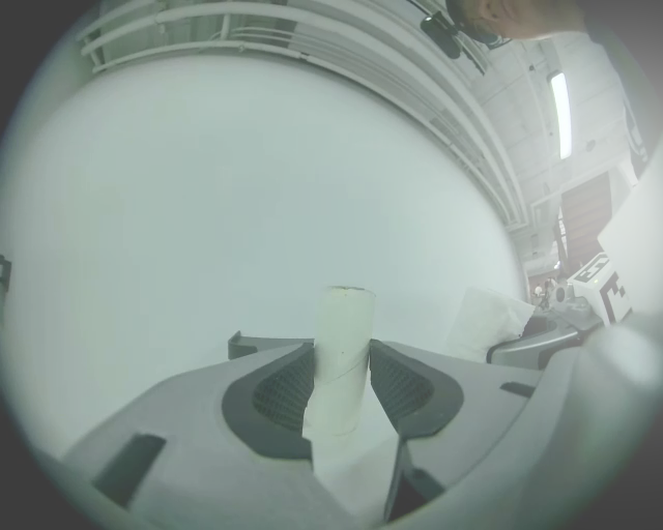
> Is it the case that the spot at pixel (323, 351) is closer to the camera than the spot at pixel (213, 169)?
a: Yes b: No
a: Yes
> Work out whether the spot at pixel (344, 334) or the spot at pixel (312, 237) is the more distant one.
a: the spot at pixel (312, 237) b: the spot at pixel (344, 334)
a: the spot at pixel (312, 237)
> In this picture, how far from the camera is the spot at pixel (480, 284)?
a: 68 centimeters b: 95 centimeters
a: 68 centimeters
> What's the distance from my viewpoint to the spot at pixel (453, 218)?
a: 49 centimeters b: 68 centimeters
b: 68 centimeters
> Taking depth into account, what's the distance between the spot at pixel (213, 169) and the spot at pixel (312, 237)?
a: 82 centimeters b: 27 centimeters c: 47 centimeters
b: 27 centimeters
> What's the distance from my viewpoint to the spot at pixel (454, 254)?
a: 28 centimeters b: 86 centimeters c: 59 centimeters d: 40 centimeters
c: 59 centimeters
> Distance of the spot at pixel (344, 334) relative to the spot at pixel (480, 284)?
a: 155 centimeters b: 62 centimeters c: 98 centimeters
c: 98 centimeters
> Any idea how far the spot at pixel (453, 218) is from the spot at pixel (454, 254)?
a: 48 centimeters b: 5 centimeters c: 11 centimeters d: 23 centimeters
d: 23 centimeters
